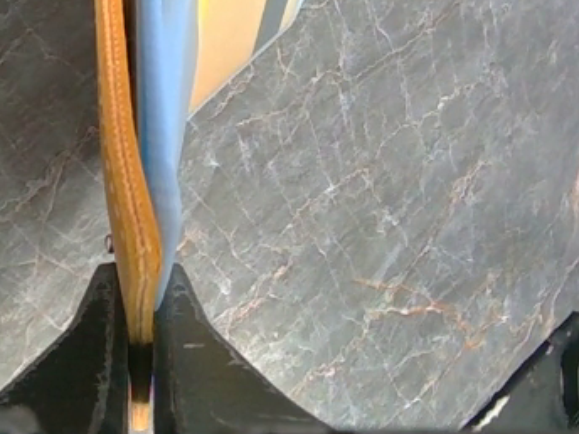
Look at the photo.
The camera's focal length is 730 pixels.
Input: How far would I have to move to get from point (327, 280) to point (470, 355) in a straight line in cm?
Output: 11.8 cm
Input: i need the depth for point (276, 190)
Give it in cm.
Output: 24.4 cm
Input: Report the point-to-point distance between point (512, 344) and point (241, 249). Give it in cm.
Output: 20.1 cm
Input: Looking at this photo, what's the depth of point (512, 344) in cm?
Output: 38.8 cm
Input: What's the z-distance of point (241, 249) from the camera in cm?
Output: 23.8 cm
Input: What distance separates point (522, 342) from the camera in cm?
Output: 39.6 cm
